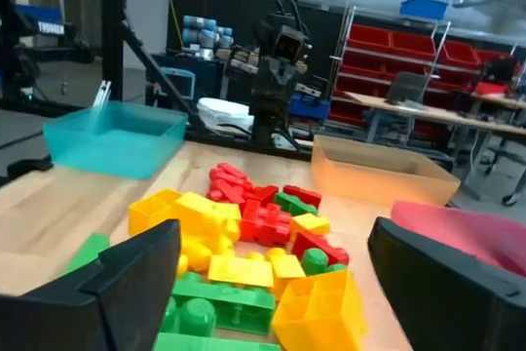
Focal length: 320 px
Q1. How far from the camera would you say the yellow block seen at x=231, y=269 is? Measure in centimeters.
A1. 30.9 cm.

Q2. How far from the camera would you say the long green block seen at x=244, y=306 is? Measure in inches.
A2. 10.7 in.

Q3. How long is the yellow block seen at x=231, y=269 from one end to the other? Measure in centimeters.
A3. 6.1 cm.

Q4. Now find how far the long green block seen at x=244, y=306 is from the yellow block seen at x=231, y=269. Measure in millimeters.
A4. 45 mm.

